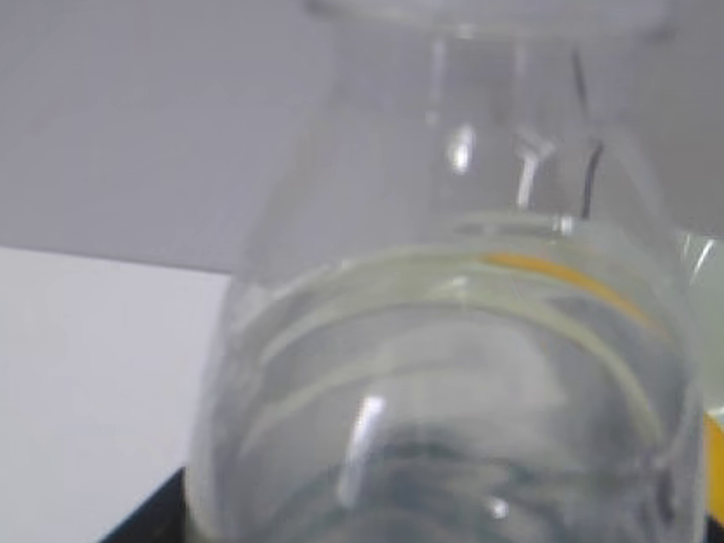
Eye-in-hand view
Need depth of the spot at pixel (x=157, y=542) from the camera. (in centimetres) about 9.3 cm
Say the depth of the spot at pixel (x=193, y=523). (in centimetres) about 10.2 cm
How far from the camera would you say the spot at pixel (x=4, y=392) is? (in centimetres) about 34.4 cm
Work out how far the spot at pixel (x=77, y=235) is from the camera's viewpoint. (in centimetres) about 40.4 cm
